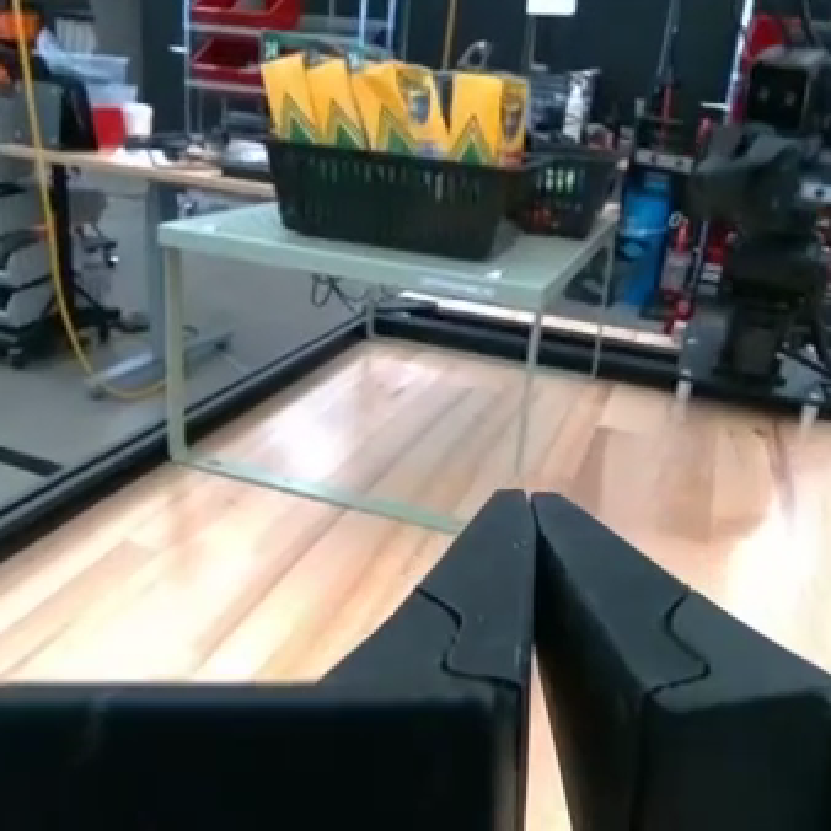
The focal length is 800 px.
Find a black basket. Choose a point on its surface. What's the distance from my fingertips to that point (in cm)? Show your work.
Where the fingertips would meet: at (532, 534), depth ~ 11.0 cm
Black basket: at (421, 205), depth ~ 44.3 cm
Ahead = object depth - fingertip depth = 44.3 - 11.0 = 33.3 cm
Right of the fingertips ~ -3.1 cm
Down from the fingertips ~ -12.5 cm
Distance = sqrt(ahead**2 + right**2 + down**2) = sqrt(33.3**2 + (-3.1)**2 + (-12.5)**2) = 35.7 cm
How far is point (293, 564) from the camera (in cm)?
42.2
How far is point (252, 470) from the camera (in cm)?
51.1
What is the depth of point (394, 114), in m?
0.446
